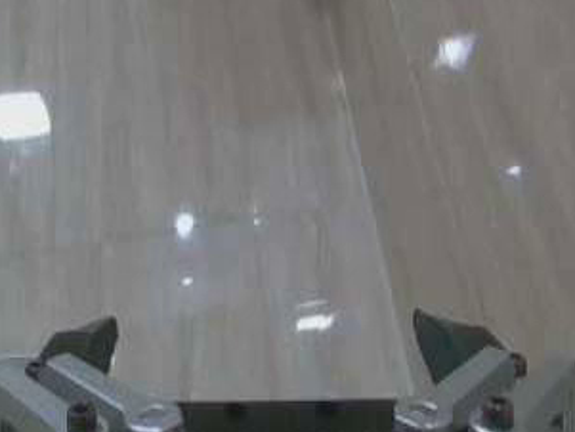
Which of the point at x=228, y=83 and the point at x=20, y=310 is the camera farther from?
the point at x=228, y=83
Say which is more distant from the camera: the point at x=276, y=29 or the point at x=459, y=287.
the point at x=276, y=29
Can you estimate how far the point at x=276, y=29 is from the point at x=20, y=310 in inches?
20.6 in
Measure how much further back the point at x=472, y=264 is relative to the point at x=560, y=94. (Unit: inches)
6.9 in
